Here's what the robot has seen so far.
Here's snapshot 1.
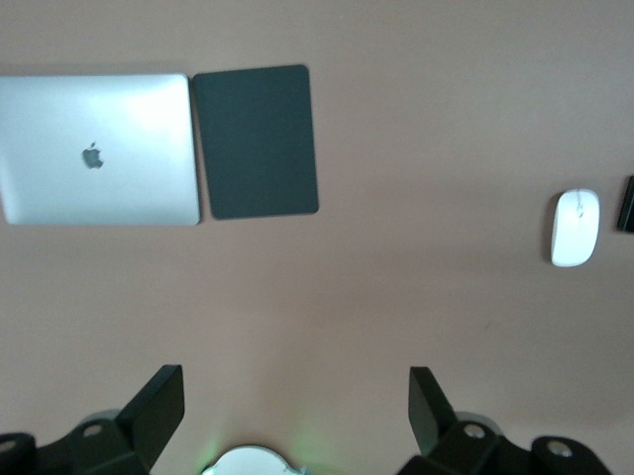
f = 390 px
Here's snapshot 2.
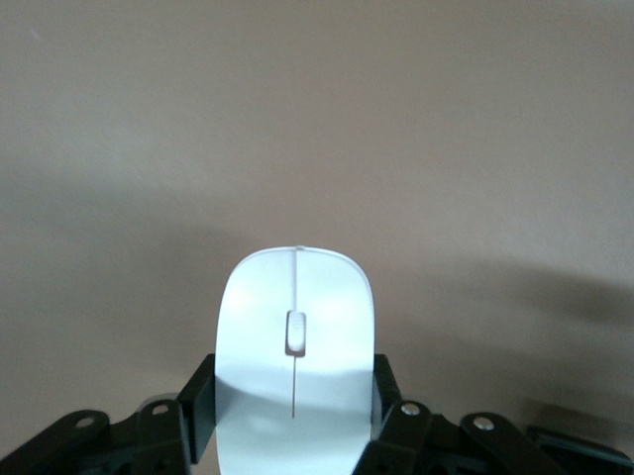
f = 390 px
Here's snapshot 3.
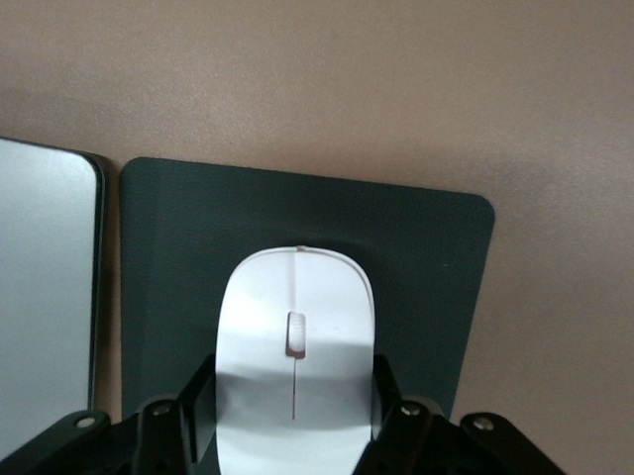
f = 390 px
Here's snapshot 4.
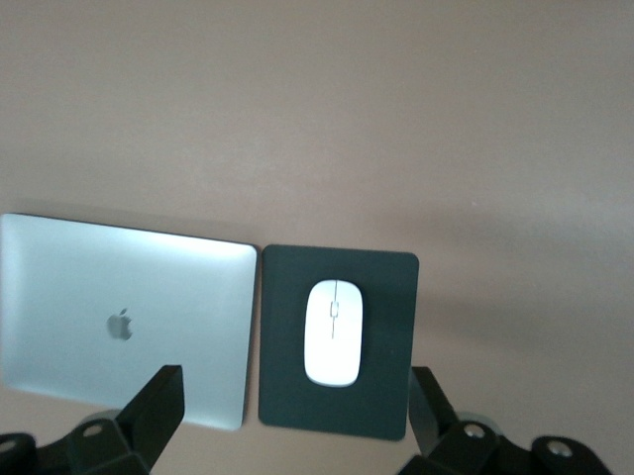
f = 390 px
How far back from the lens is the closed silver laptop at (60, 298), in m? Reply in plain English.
Relative to the camera, the closed silver laptop at (60, 298) sits at a depth of 0.432 m.

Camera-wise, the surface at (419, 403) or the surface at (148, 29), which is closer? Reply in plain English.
Comparing how far the surface at (419, 403) and the surface at (148, 29) are from the camera, the nearer is the surface at (419, 403).

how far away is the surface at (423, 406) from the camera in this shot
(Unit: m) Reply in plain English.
Looking through the camera, the surface at (423, 406) is about 0.127 m away.

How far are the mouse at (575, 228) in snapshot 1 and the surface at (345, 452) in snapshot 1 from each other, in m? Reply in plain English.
The actual distance between the mouse at (575, 228) in snapshot 1 and the surface at (345, 452) in snapshot 1 is close to 0.531 m.

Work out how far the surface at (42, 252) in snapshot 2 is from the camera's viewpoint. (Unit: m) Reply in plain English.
Along the camera's viewing axis, the surface at (42, 252) in snapshot 2 is 0.278 m out.

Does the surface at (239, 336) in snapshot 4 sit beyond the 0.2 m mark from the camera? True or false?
True

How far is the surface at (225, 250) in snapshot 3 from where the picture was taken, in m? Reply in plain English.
Along the camera's viewing axis, the surface at (225, 250) in snapshot 3 is 0.167 m out.

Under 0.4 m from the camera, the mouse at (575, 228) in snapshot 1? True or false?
False

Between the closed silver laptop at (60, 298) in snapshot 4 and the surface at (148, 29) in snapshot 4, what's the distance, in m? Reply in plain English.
The distance of the closed silver laptop at (60, 298) in snapshot 4 from the surface at (148, 29) in snapshot 4 is about 0.310 m.

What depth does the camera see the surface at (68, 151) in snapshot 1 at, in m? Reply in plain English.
The camera is separated from the surface at (68, 151) in snapshot 1 by 0.551 m.

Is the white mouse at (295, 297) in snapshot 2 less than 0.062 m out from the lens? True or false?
False

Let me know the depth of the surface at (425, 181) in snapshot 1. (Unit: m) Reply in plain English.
The surface at (425, 181) in snapshot 1 sits 0.555 m from the camera.

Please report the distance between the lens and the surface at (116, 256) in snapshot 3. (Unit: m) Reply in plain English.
Relative to the camera, the surface at (116, 256) in snapshot 3 sits at a depth of 0.167 m.

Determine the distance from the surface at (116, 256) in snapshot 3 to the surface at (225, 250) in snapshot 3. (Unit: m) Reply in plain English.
The surface at (116, 256) in snapshot 3 and the surface at (225, 250) in snapshot 3 sit about 0.048 m from each other.

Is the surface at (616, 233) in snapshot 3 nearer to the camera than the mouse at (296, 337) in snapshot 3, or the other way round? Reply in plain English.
Of the mouse at (296, 337) in snapshot 3 and the surface at (616, 233) in snapshot 3, the lower depth value goes to the mouse at (296, 337) in snapshot 3.

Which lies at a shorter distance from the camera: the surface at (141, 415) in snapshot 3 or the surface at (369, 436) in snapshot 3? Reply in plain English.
Looking at the surface at (141, 415) in snapshot 3 and the surface at (369, 436) in snapshot 3, the camera sits closer to the surface at (141, 415) in snapshot 3.

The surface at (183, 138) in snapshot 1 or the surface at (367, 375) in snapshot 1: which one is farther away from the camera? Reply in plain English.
Out of the surface at (183, 138) in snapshot 1 and the surface at (367, 375) in snapshot 1, the one further from the camera is the surface at (367, 375) in snapshot 1.

